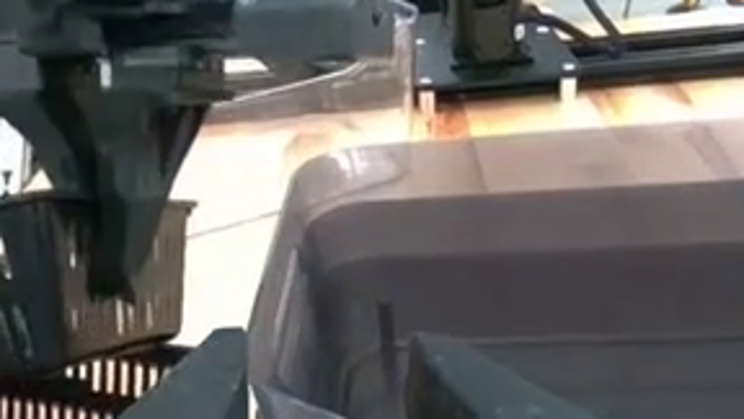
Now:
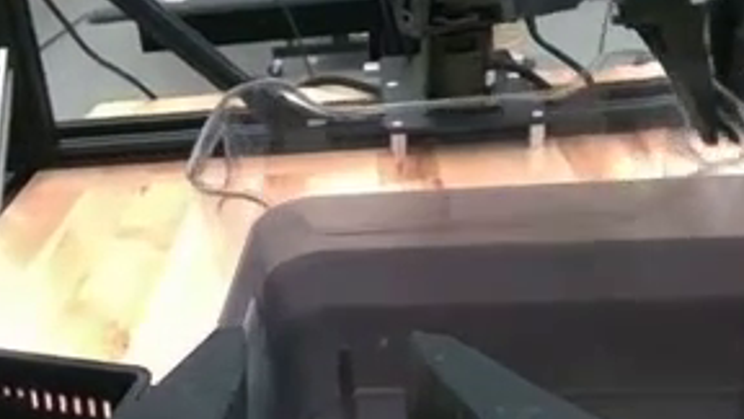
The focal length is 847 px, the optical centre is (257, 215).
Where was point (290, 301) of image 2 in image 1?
[331, 251]
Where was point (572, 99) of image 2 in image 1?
[604, 51]
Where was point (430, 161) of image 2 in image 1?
[459, 117]
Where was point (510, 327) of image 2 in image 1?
[551, 275]
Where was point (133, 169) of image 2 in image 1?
hidden
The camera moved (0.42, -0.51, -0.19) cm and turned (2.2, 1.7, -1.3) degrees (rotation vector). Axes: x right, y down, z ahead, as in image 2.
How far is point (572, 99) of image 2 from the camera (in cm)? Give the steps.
Same point in image 1: (604, 51)
Lens distortion: small
Corrected for the turn = (604, 51) rotated by (-2.2, -1.7, 1.3) degrees = (576, 94)
Shift in y = 94 - 99 = -5 px, too small to triangulate
Estimated depth ≈ 65.8 cm
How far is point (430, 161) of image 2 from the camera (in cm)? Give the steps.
Same point in image 1: (459, 117)
Lens distortion: small
Corrected for the turn = (459, 117) rotated by (-2.2, -1.7, 1.3) degrees = (434, 155)
Shift in y = 155 - 161 = -6 px, too small to triangulate
Estimated depth ≈ 62.5 cm
